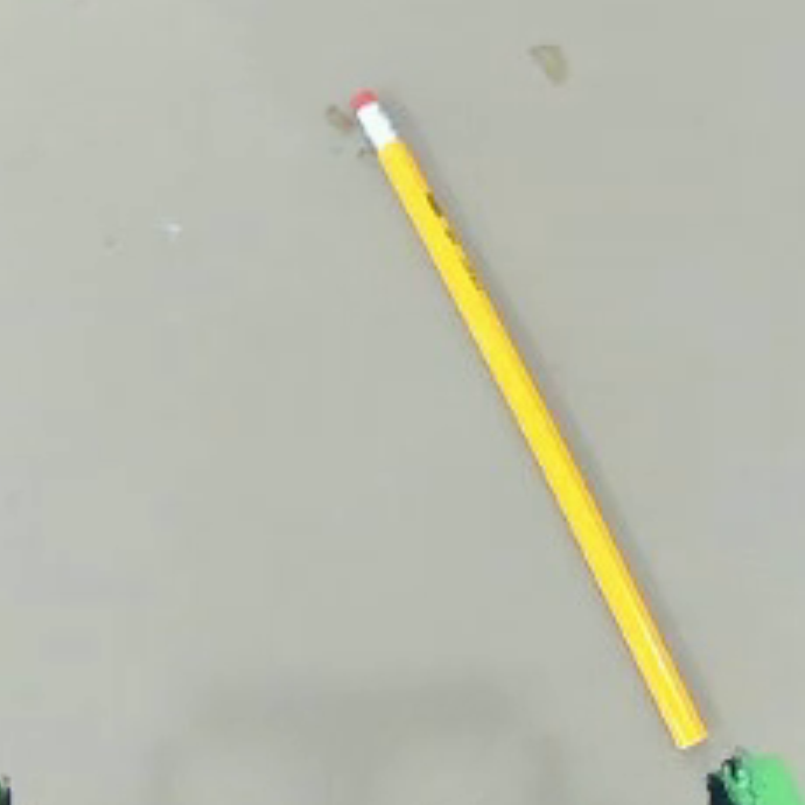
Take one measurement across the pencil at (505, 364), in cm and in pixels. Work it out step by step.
Real span ≈ 18.5 cm
Edges: (368, 93), (697, 743)
Span in the image = √((697 − 368)² + (743 − 93)²) = 729 px
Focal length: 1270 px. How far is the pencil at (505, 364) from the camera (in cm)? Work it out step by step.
Depth = focal length × real span / span in the image = 1270 × 18.5 / 729 = 32.2 cm
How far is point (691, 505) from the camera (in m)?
0.300
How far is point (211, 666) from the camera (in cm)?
32.2
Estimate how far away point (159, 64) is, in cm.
34.9
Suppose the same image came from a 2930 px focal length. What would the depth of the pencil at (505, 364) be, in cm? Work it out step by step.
Depth = focal length × real span / span in the image = 2930 × 18.5 / 729 = 74.4 cm
